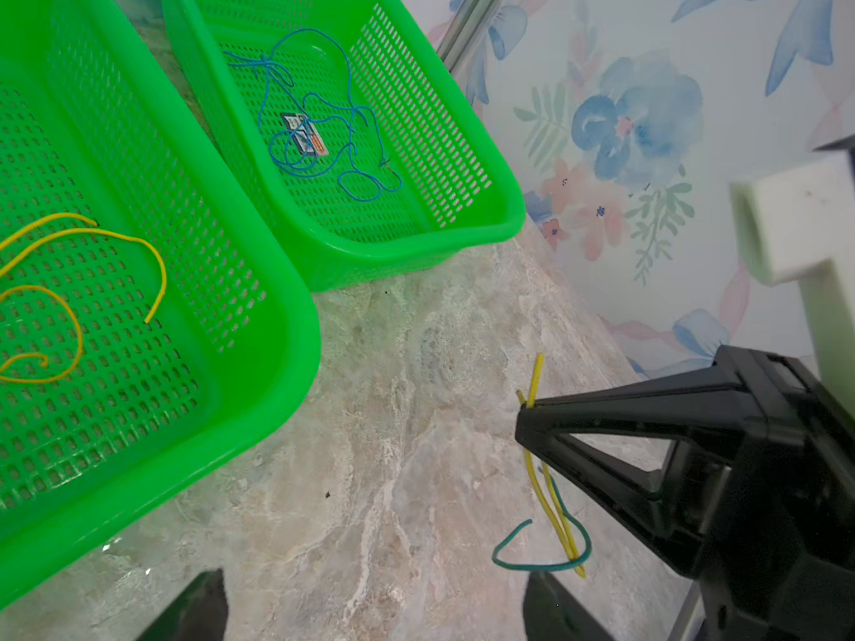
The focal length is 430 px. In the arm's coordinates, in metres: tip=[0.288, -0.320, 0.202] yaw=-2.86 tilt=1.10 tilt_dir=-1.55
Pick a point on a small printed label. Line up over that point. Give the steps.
Small printed label: at (308, 140)
Spot straight below the gripper: (225, 618)
Error right in the image ~ 0.006 m
Error up in the image ~ 0.398 m
Image right, in the arm's axes = (cos(yaw), sin(yaw)) = (cos(-2.86), sin(-2.86)) = (-0.961, -0.278)
Image up, in the arm's axes = (-sin(yaw), cos(yaw)) = (0.278, -0.961)
Move = error right * image right + error up * image up = 0.006 * (-0.961, -0.278) + 0.398 * (0.278, -0.961) = (0.105, -0.384) m
Target = tip + move = (0.288, -0.320) + (0.105, -0.384) = (0.393, -0.704) m
Length of the move = sqrt(0.105**2 + (-0.384)**2) = 0.398 m
Lined up before the move (within 0.02 m)? 0.398 >= 0.02, so no
